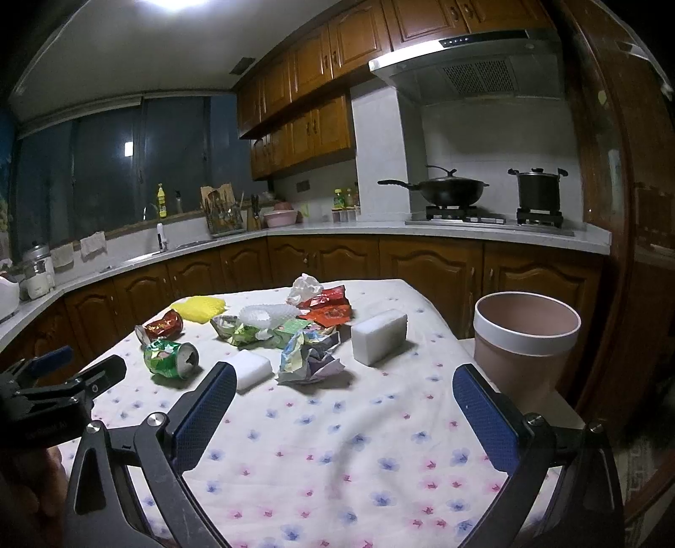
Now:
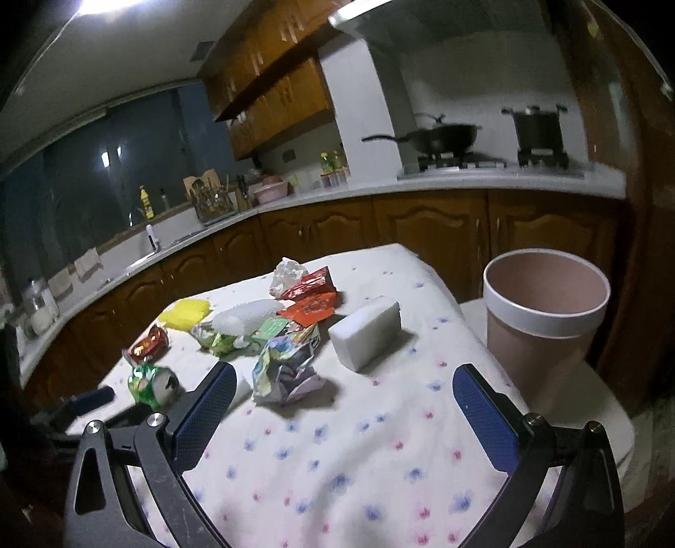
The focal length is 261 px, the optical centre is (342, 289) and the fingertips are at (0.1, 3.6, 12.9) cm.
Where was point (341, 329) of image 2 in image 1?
[362, 327]
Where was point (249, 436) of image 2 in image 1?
[271, 407]
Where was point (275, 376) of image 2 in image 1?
[305, 355]
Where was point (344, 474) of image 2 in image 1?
[362, 435]
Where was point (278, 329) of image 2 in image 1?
[300, 327]
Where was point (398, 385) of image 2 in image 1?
[404, 377]
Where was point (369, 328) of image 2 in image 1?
[384, 330]
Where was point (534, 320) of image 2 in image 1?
[517, 340]
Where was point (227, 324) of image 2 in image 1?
[254, 317]
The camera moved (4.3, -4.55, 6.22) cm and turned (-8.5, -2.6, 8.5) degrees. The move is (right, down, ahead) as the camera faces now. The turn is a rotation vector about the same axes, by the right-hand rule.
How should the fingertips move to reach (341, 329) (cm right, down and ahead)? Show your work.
In image 1: (362, 327)
Lens distortion: small
Corrected for the turn = (362, 327) rotated by (8.5, 2.6, -8.5) degrees = (376, 284)
Parallax in y = 284 - 329 = -45 px
Pixels from centre = 284 - 289 = -5 px
Depth = (focal length × move down - pixels from centre × move ahead) / parallax = (261 × (-4.55) - (-5) × 6.22) / (-45) = (-1187.55 - (-31.1)) / (-45) = -1156.45 / (-45) = 25.7 cm
Right of the camera = (x - centre x) × depth / focal length = (341 - 342) × 25.7 / 261 = -0.1 cm
Down from the camera = (y - centre y) × depth / focal length = (329 - 289) × 25.7 / 261 = 3.9 cm
Offset = (right, down, depth) - fingertips = (-0.1, 3.9, 25.7) - (0.1, 3.6, 12.9) = (-0.2, 0.3, 12.8) cm
If I closed now, would that point be between the fingertips? no
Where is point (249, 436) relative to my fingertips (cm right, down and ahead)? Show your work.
In image 1: (271, 407)
Lens distortion: too large to triangulate
Estimated depth ≈ 21.3 cm
Right of the camera ≈ -9.1 cm
Down from the camera ≈ 14.4 cm
Offset = (right, down, depth) - fingertips = (-9.1, 14.4, 21.3) - (0.1, 3.6, 12.9) = (-9.2, 10.8, 8.4) cm
If I closed now, would that point be between the fingertips? no
